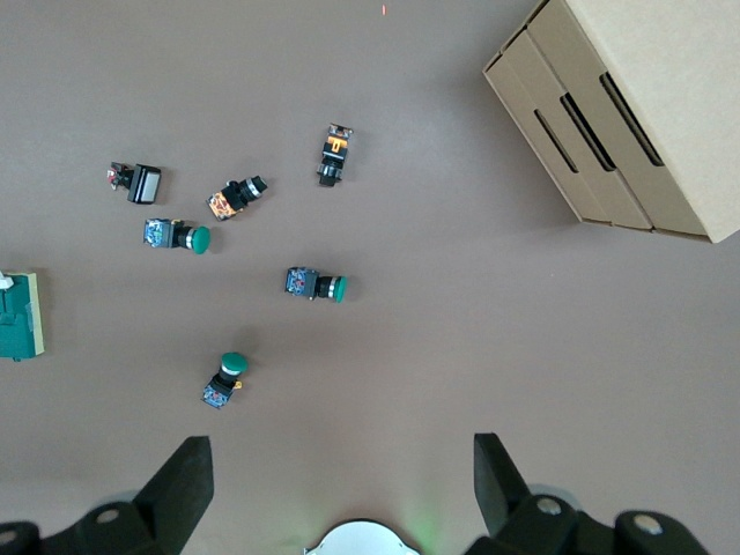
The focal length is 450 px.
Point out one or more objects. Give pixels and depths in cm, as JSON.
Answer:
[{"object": "table", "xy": [341, 461], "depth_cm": 68.7}]

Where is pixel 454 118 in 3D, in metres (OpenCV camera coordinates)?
(0.108, -0.211, 0.586)

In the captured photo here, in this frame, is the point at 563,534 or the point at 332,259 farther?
the point at 332,259

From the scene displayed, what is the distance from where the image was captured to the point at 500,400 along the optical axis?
664 mm

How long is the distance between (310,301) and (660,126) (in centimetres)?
45.4

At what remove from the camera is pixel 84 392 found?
0.670 meters

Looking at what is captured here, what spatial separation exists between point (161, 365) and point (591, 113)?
2.089 feet

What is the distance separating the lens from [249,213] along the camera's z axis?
613 millimetres

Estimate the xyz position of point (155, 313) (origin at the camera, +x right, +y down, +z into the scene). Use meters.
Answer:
(-0.314, 0.050, 0.644)

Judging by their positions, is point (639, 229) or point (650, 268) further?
point (650, 268)

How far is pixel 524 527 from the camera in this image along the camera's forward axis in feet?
0.318

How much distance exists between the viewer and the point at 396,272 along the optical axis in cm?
62.8

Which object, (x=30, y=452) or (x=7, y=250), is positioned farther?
(x=30, y=452)

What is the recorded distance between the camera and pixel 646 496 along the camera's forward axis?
69.1 cm

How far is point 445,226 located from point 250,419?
40.7 centimetres

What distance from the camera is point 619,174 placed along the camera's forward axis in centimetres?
42.9

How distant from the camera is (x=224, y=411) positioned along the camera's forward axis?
0.673 metres

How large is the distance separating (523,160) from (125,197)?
543mm
